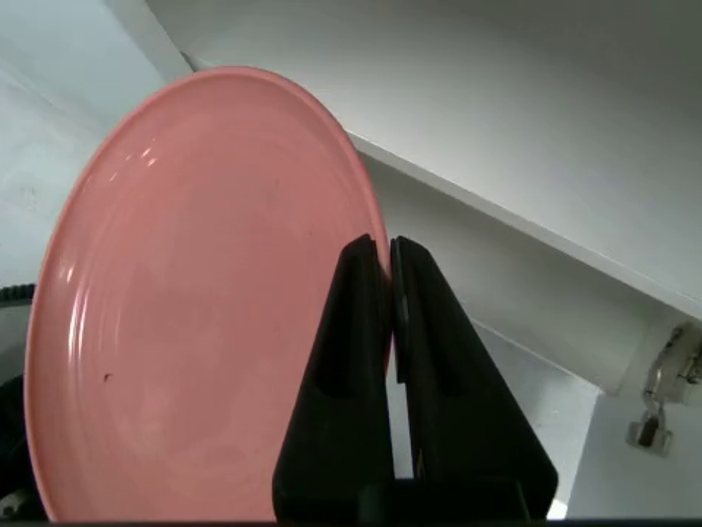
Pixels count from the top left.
Find the distance between the point at column 180, row 372 and the camera. Reply in plain English. I'd say 17.5 cm.
Find the distance between the point at column 636, row 479 and the camera. Reply in plain English. Approximately 33.8 cm.
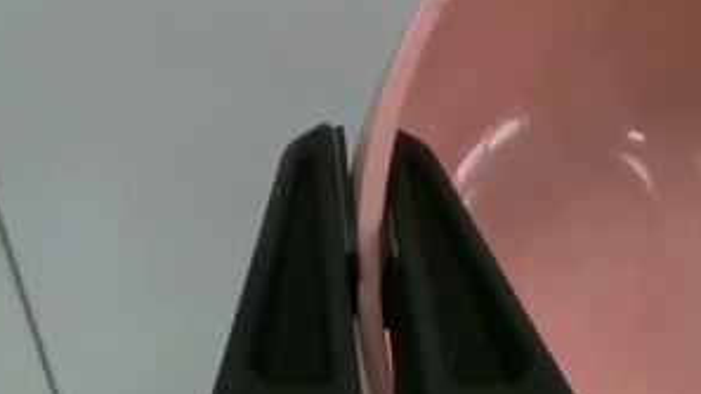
Find the distance between the point at column 62, row 15 and the camera. Reply in plain English. I'd say 24.9 cm.
Find the distance between the point at column 145, row 272 and the camera. Reply in plain English. Approximately 32.7 cm.
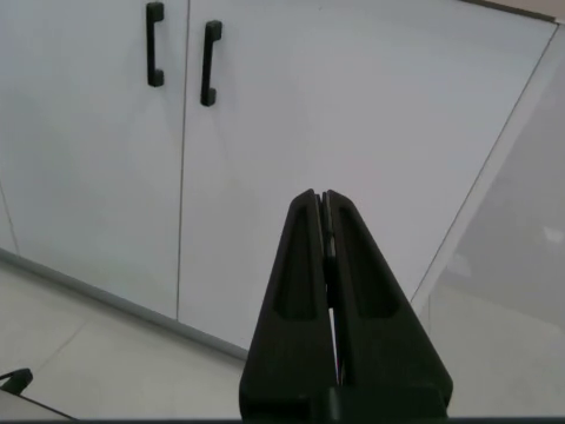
Find the distance between the point at column 174, row 134 and the camera. Reply in plain English. I'd say 56.7 cm.
Find the distance between the point at column 353, row 185 and the camera. Reply in plain English. Approximately 50.4 cm.
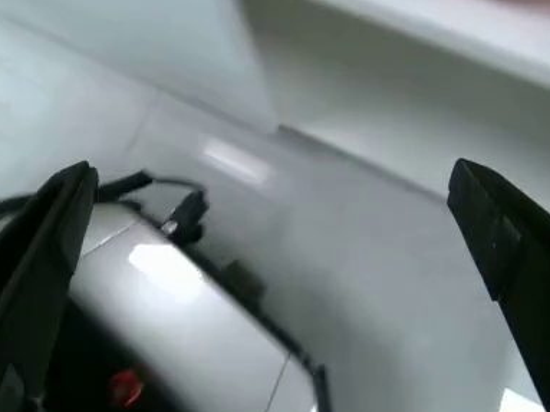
Find the distance between the point at column 392, row 326 and the camera. Reply in plain English. I'd say 57.1 cm.
Find the distance between the point at column 297, row 372 and the camera. Reply in plain English. Approximately 40.4 cm.
